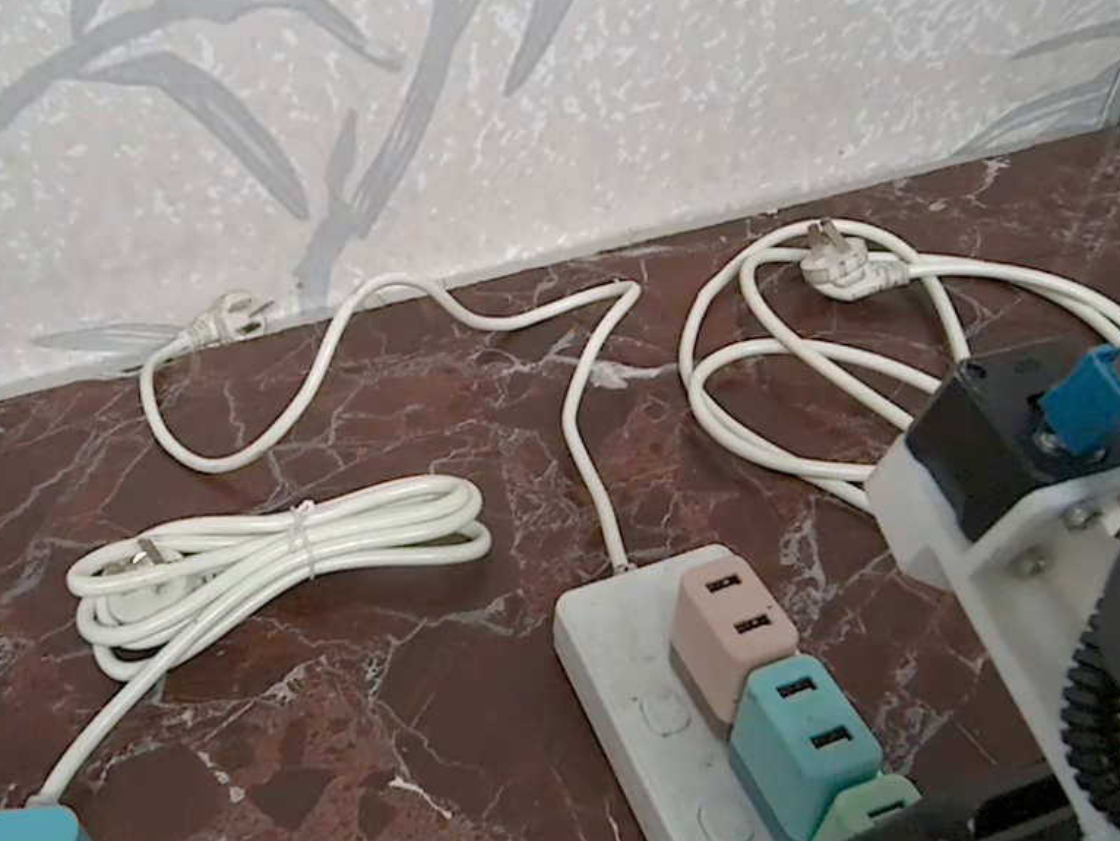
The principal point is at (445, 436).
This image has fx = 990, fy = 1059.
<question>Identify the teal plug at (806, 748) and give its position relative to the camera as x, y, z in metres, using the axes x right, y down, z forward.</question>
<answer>(0.108, 0.086, 0.295)</answer>
